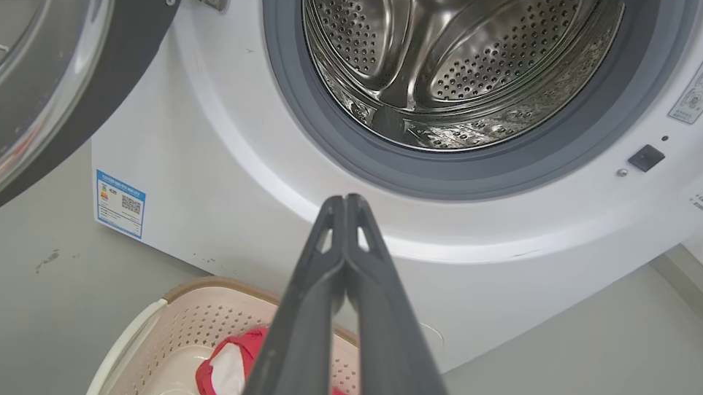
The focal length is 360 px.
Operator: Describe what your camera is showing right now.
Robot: My gripper is pointed at a white front-loading washing machine with its door open, and a pale basket holding red and white fabric sits below it.
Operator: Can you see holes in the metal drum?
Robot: Yes, many small holes.
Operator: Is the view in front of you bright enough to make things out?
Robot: Yes, the scene is evenly lit and easy to make out.
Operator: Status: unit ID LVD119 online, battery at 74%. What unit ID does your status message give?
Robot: The unit ID is LVD119.
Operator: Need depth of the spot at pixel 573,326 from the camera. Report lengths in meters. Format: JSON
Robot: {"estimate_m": 0.896}
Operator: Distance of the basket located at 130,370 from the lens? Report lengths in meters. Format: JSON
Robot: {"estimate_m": 0.366}
